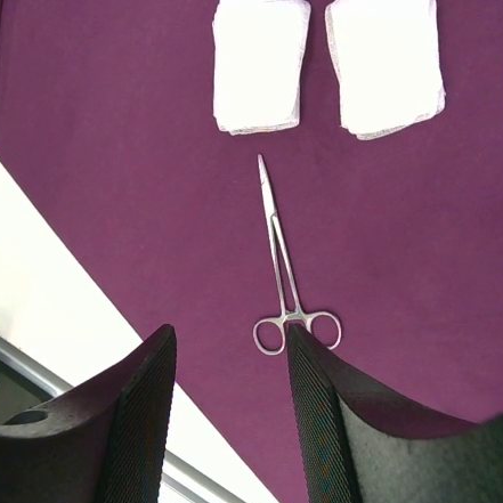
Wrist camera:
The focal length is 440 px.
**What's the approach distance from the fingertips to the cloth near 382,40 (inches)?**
5.9 inches

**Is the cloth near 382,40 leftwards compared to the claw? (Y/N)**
N

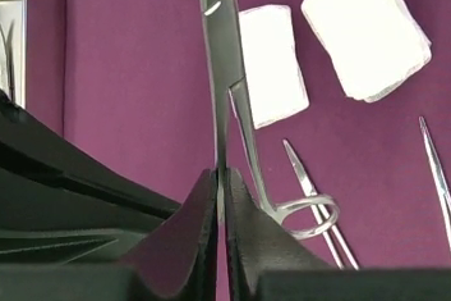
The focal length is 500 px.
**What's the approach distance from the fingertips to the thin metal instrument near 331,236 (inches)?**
2.5 inches

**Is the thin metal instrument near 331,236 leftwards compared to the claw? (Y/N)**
N

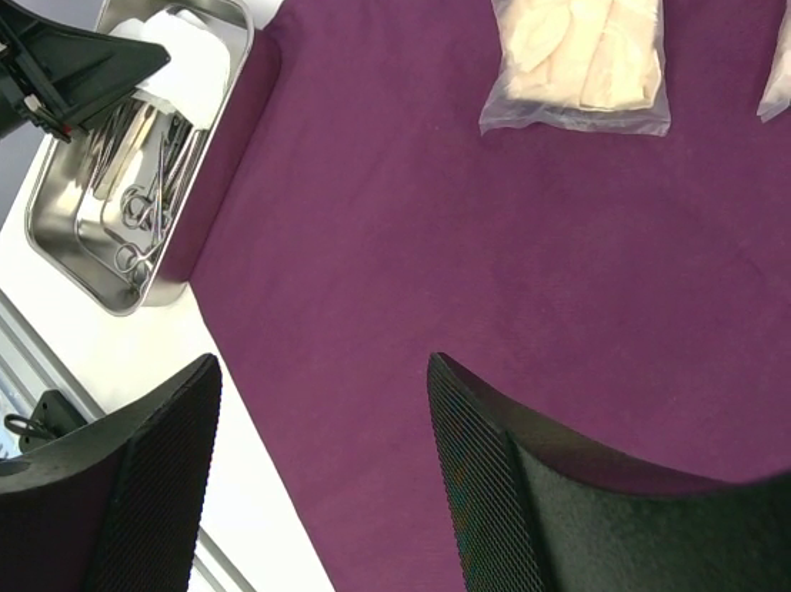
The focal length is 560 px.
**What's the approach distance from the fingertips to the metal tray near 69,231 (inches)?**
10.5 inches

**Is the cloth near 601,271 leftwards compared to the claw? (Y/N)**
N

